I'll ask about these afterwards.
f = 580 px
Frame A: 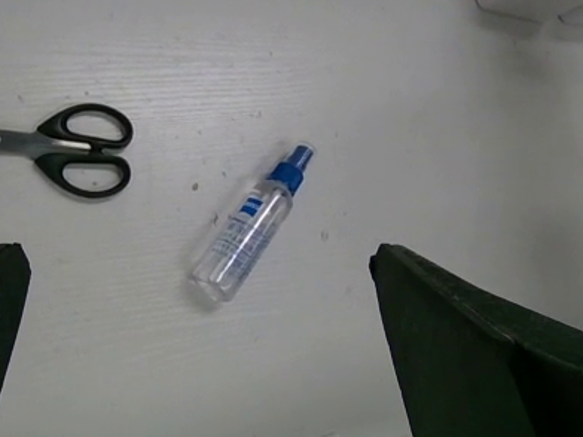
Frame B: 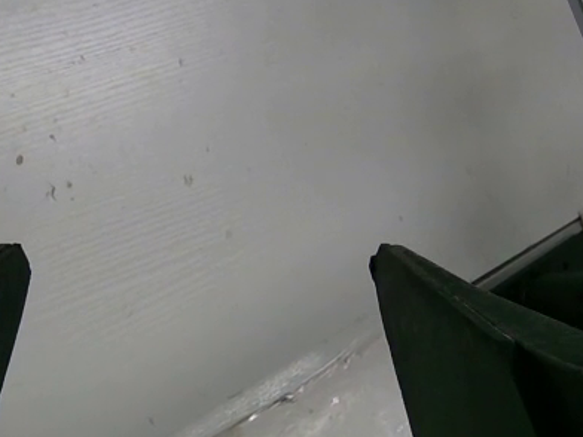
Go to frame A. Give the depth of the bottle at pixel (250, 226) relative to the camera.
39.2 cm

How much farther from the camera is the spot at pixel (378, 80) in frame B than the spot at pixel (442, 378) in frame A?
36.7 cm

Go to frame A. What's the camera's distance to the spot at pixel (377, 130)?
48.9 cm

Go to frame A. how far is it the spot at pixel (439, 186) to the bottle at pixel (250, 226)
19.6 cm

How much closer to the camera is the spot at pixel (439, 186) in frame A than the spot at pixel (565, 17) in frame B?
10.6 cm

